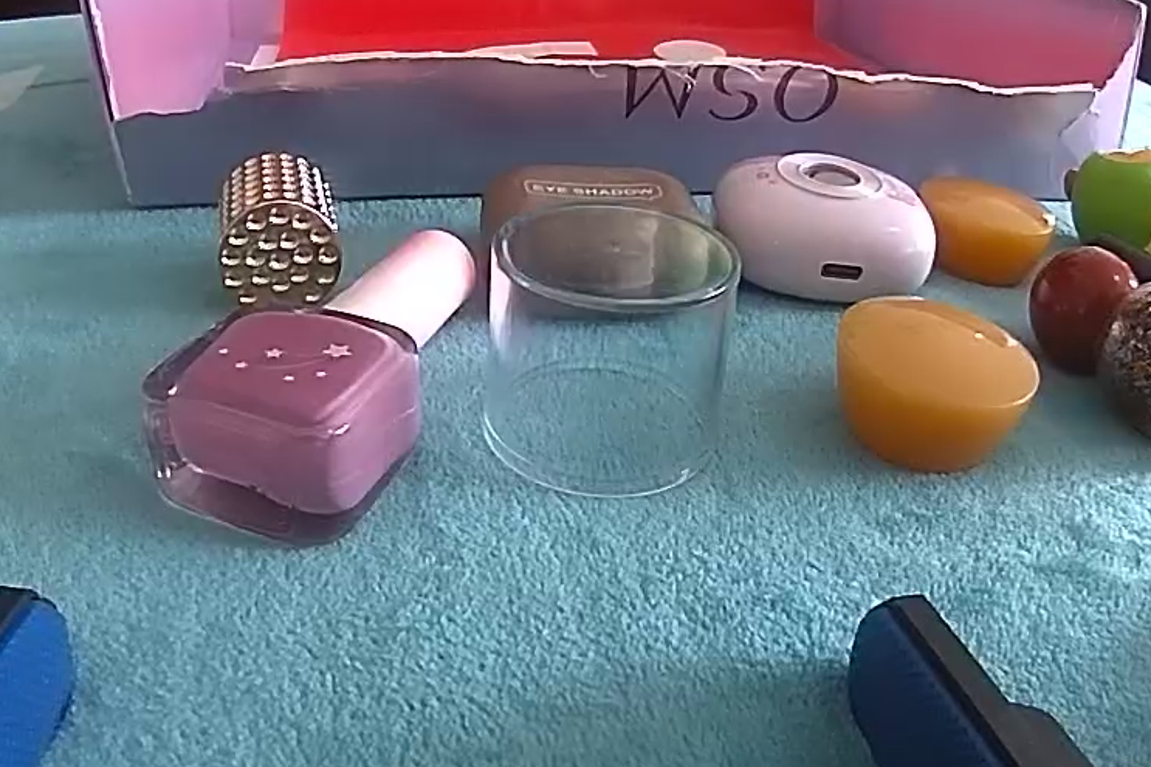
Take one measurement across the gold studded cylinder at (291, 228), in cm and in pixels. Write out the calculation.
Physical span ≈ 2.3 cm
Endpoints: (219, 232), (336, 226)
Span in the image = √((336 - 219)² + (232 - 226)²) = 117 px
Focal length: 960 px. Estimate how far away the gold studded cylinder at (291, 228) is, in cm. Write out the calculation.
Distance = focal length × physical span / span in the image = 960 × 2.3 / 117 = 18.9 cm
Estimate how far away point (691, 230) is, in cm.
14.4
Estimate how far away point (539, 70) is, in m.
0.215
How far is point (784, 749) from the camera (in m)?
0.098
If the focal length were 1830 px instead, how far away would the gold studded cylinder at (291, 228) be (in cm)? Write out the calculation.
Distance = focal length × physical span / span in the image = 1830 × 2.3 / 117 = 36.0 cm
